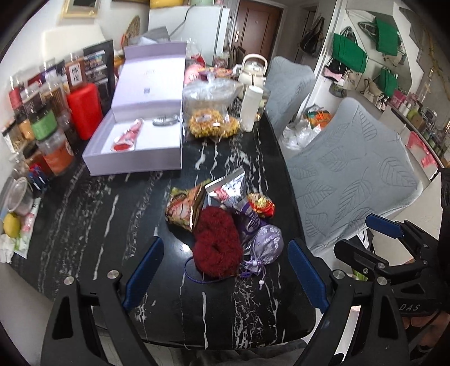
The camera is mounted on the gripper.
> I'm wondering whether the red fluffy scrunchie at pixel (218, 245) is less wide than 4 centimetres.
nope
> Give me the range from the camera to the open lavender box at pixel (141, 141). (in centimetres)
38.9 centimetres
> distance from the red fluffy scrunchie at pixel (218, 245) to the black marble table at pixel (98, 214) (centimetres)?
23.3 centimetres
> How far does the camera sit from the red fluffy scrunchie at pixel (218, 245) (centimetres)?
21.8 centimetres
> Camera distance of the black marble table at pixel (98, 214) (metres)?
0.261 metres
